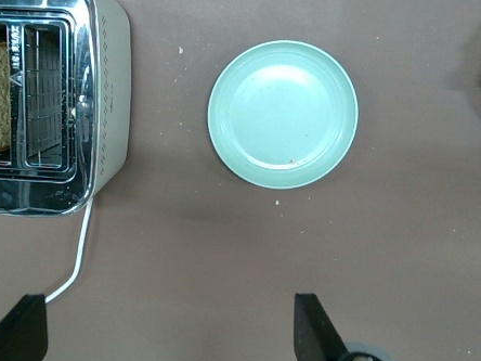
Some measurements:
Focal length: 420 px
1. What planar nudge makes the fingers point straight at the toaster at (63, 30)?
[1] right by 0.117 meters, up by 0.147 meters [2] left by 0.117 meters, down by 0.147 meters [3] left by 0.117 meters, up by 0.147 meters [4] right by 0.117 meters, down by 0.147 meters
[3] left by 0.117 meters, up by 0.147 meters
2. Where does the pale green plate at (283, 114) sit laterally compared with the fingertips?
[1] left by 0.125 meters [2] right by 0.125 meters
[2] right by 0.125 meters
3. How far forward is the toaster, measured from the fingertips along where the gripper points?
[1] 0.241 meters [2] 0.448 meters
[1] 0.241 meters
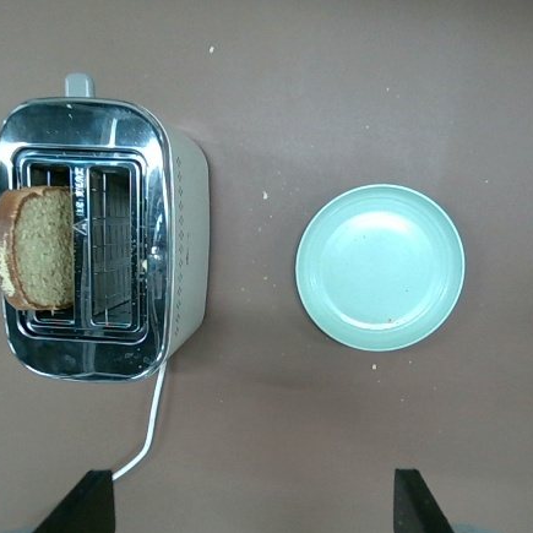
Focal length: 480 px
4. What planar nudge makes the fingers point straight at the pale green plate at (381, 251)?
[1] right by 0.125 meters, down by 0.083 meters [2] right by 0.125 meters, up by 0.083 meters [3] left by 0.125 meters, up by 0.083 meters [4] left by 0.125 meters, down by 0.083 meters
[2] right by 0.125 meters, up by 0.083 meters
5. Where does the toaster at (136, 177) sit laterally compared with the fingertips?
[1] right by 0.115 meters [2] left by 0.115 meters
[2] left by 0.115 meters
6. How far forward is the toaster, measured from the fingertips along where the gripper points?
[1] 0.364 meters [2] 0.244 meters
[2] 0.244 meters
